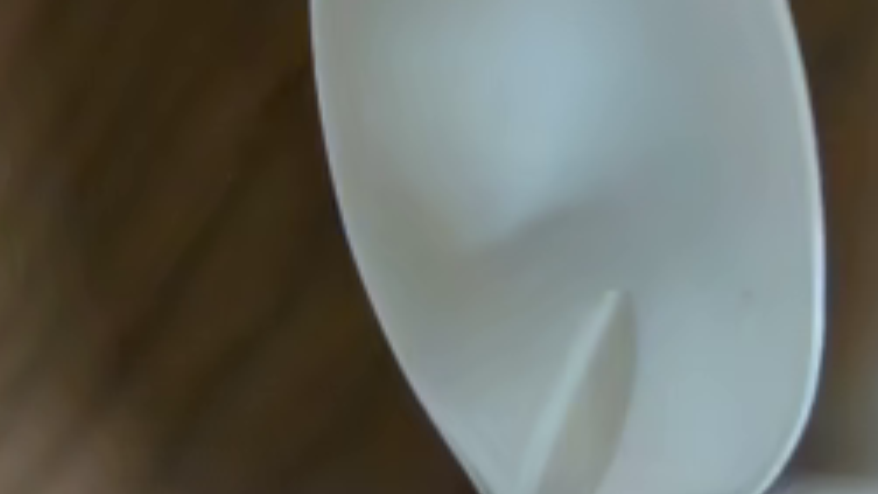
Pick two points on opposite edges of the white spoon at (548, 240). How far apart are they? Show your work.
True size ~ 3.5 cm
Endpoints: (364, 277), (816, 187)
Apparent size = sqrt((816 - 364)**2 + (277 - 187)**2) = 461 px
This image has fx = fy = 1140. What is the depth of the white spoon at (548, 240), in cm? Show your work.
Depth = focal length * true size / apparent size = 1140 * 3.5 / 461 = 8.7 cm
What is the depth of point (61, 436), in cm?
9.7
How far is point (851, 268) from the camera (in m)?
0.085
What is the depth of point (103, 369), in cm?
9.5
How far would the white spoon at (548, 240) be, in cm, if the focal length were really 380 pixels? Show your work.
Depth = focal length * true size / apparent size = 380 * 3.5 / 461 = 2.9 cm
